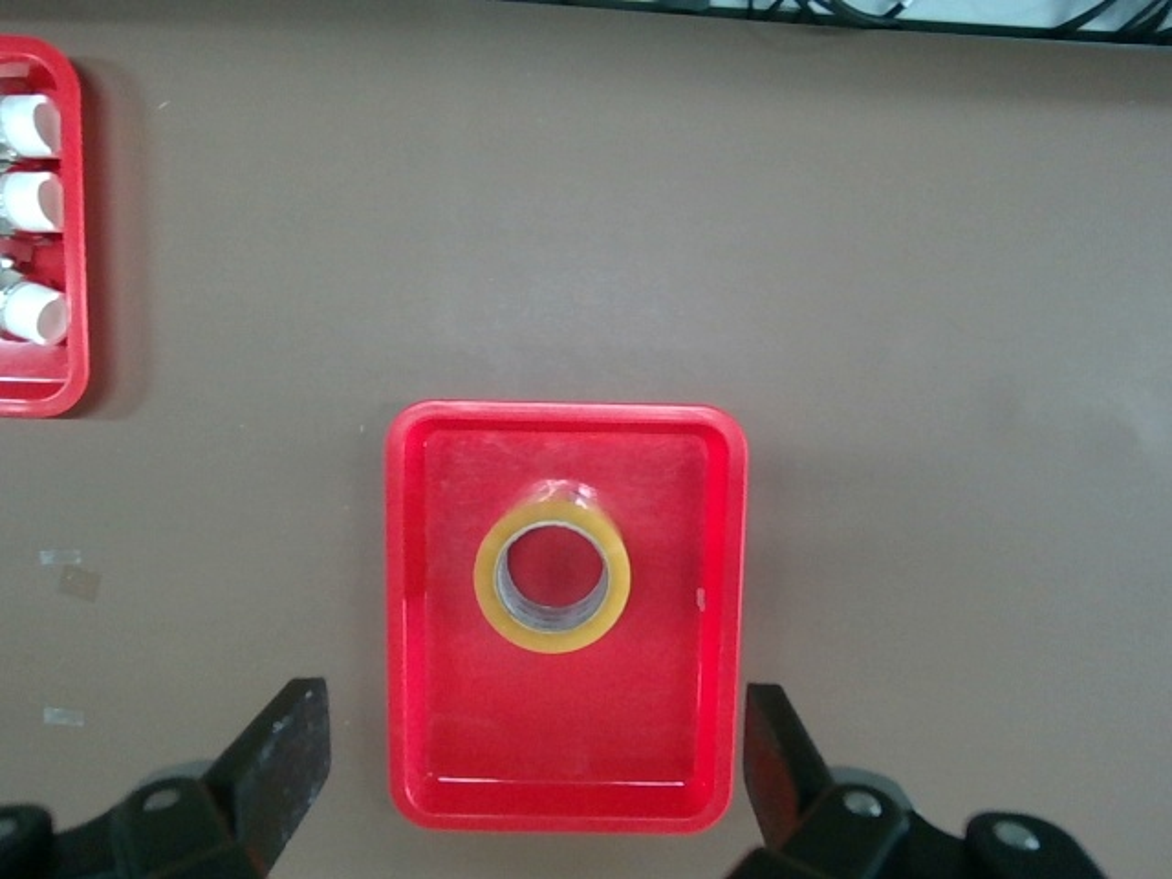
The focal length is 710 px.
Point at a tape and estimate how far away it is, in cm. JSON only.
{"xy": [535, 627], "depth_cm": 51.7}
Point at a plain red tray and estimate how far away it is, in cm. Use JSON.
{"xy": [605, 737], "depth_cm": 57.2}
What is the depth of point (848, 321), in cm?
54.2
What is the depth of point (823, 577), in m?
0.562
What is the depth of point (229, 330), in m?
0.542
